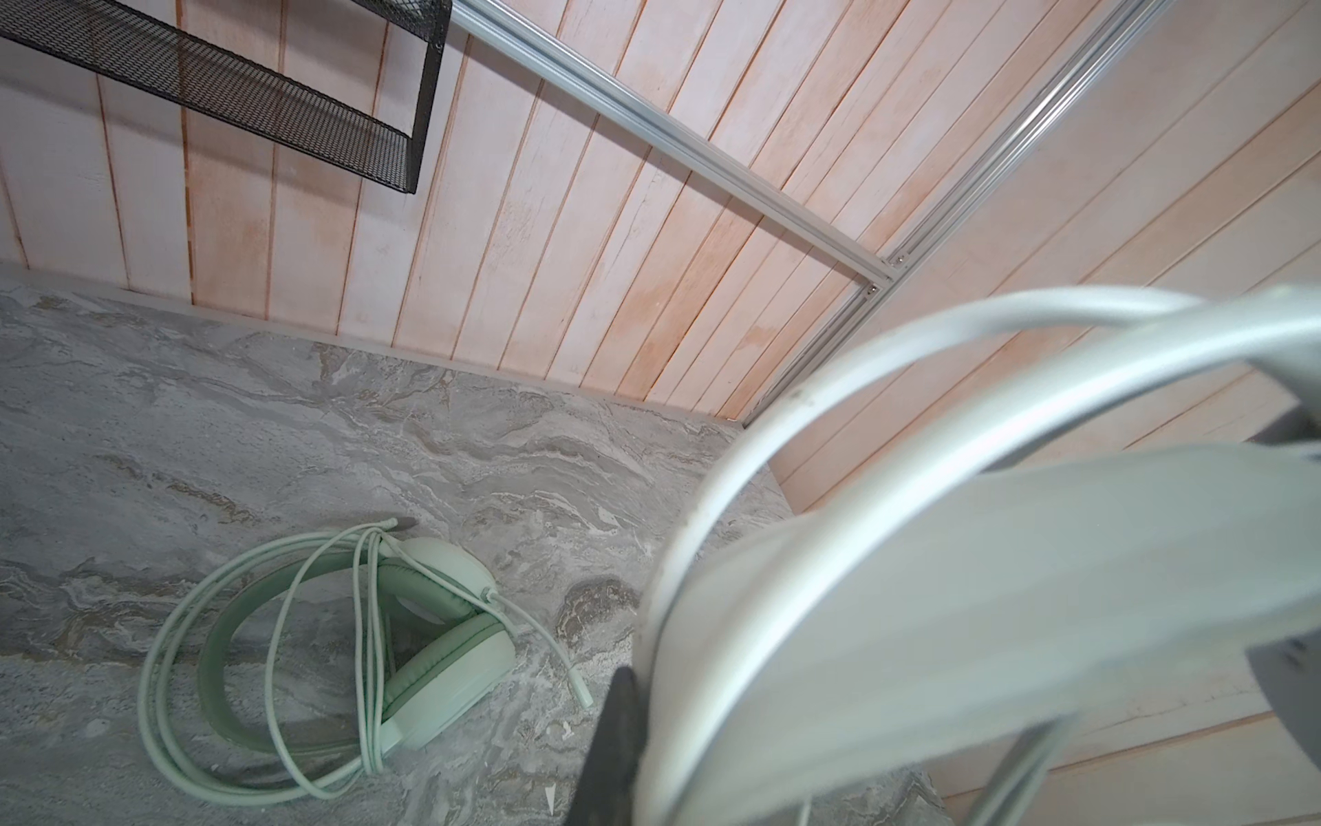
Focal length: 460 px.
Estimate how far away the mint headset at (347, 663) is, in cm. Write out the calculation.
True size ≈ 19.3 cm
Edge pixels: (302, 535), (383, 764)
Apparent size = √((383 - 302)² + (764 - 535)²) = 243 px
Depth = focal length × true size / apparent size = 460 × 19.3 / 243 = 36.5 cm
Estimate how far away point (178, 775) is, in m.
0.276
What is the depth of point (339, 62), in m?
0.431
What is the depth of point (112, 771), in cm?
28.4
